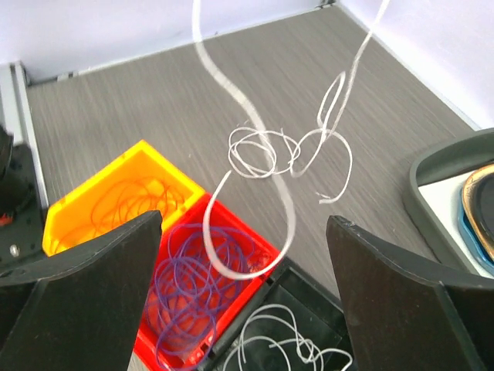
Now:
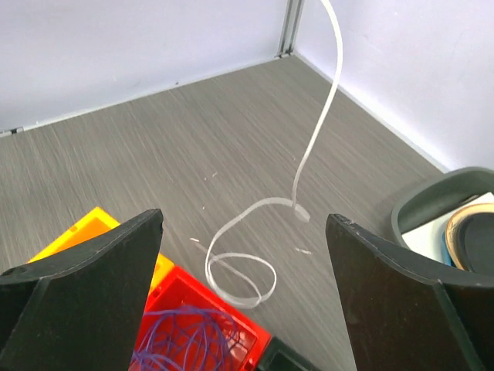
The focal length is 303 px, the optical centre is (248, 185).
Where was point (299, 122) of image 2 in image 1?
[333, 75]
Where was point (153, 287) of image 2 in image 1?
[186, 208]
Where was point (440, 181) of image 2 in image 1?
[468, 138]
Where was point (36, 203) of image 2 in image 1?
[91, 138]
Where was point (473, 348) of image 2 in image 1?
on the gripper
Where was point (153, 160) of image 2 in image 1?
[191, 105]
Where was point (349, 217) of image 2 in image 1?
[371, 169]
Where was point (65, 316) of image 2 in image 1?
on the gripper
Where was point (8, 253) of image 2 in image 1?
[71, 177]
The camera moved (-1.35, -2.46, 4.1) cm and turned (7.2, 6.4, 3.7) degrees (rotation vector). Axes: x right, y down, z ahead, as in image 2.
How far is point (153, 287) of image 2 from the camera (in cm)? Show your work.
Same point in image 1: (186, 208)
Lens distortion: small
Without the rotation = (186, 208) rotated by (-7.2, -6.4, -3.7) degrees = (151, 253)
Parallax in y = 253 − 287 = -34 px
Pixels from centre = 253 − 185 = 68 px
Depth = (focal length × move down − pixels from centre × move ahead) ÷ parallax = (303 × (-2.46) − 68 × 4.1) ÷ (-34) = (-745.38 − 278.8) ÷ (-34) = -1024.18 ÷ (-34) = 30.1 cm
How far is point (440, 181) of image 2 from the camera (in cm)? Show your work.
Same point in image 1: (468, 138)
Lens distortion: small
Without the rotation = (468, 138) rotated by (-7.2, -6.4, -3.7) degrees = (416, 166)
Parallax in x = 416 − 440 = -24 px
Pixels from centre = 416 − 248 = 168 px
Depth = (focal length × move right − pixels from centre × move ahead) ÷ parallax = (303 × (-1.35) − 168 × 4.1) ÷ (-24) = (-409.05 − 688.8) ÷ (-24) = -1097.85 ÷ (-24) = 45.7 cm
